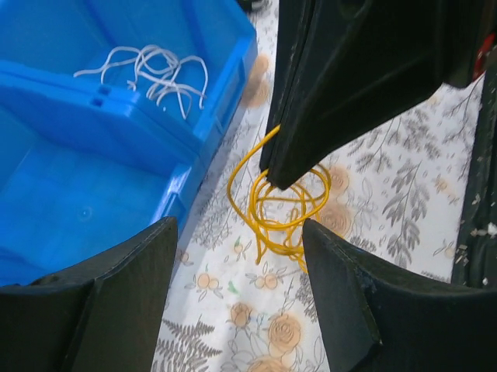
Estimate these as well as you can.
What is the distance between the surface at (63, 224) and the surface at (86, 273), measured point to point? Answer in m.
About 0.274 meters
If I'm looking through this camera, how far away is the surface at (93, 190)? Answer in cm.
About 32.3 centimeters
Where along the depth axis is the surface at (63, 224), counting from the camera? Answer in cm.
About 31.2 centimeters
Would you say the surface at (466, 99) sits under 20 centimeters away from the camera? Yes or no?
No
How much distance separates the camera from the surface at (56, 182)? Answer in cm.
About 33.2 centimeters
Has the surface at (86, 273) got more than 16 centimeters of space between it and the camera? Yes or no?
No
